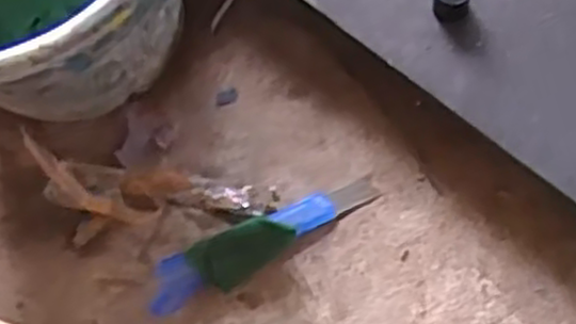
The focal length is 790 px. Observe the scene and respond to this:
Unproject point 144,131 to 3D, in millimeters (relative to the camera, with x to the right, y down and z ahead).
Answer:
(-102, -22, 591)

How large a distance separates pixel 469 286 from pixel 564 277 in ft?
0.21

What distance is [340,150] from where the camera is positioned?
1.858 feet

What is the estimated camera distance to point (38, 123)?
609 millimetres

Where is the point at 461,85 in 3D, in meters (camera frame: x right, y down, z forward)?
(0.114, -0.050, 0.513)

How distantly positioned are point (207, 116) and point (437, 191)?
7.04 inches

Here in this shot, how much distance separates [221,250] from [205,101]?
13.1cm

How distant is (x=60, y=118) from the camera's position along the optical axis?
23.18 inches

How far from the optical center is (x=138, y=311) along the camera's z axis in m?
0.54

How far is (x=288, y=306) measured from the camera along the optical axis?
1.734ft

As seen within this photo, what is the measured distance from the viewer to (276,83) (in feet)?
1.96

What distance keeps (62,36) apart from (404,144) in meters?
0.24

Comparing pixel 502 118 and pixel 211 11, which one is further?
pixel 211 11

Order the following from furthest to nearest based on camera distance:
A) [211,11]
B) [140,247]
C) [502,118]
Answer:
1. [211,11]
2. [140,247]
3. [502,118]

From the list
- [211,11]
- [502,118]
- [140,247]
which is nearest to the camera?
[502,118]

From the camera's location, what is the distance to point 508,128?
49.8 cm

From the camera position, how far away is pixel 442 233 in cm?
53.0

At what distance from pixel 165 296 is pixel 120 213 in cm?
6.8

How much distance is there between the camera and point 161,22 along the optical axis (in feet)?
1.81

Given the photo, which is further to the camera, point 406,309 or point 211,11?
point 211,11

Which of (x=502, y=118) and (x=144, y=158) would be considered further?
(x=144, y=158)

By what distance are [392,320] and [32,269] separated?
24.8cm

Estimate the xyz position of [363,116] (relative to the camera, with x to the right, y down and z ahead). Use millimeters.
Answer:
(55, -33, 577)
